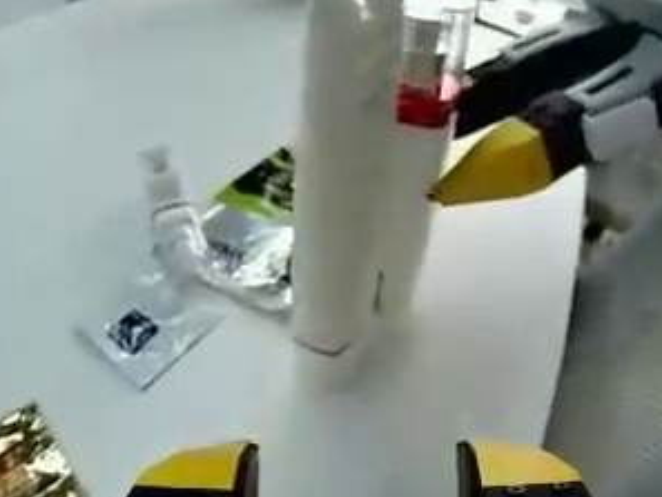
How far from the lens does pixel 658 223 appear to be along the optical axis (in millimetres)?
244

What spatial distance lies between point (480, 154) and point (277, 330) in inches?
5.37

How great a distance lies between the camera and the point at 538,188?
0.17 m

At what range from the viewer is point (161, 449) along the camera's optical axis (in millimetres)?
187

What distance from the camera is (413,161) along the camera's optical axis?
17.8 centimetres

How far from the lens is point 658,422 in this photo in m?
0.16

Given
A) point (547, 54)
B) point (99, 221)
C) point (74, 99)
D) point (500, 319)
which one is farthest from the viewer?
point (74, 99)

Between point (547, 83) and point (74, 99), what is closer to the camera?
point (547, 83)

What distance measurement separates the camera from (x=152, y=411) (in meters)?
0.20

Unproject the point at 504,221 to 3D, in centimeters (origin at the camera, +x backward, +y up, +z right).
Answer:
(-33.2, 2.0, 12.8)

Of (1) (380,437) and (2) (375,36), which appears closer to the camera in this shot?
(2) (375,36)

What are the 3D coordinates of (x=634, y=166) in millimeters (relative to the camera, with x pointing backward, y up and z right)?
(-1147, 237, 872)

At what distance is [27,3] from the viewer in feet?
6.60

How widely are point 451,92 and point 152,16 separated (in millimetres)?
792

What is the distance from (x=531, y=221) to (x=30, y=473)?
358mm

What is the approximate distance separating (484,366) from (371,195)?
0.13 meters

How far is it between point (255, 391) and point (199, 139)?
254 millimetres

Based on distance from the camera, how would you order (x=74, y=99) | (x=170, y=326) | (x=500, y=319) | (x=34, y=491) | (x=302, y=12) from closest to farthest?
(x=34, y=491) → (x=170, y=326) → (x=500, y=319) → (x=74, y=99) → (x=302, y=12)

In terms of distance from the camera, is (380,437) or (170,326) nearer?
(380,437)

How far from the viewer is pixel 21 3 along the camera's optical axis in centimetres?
197.0

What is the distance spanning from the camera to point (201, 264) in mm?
255

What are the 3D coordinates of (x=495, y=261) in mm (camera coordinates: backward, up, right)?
(-298, -9, 108)

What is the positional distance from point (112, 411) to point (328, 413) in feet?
0.34
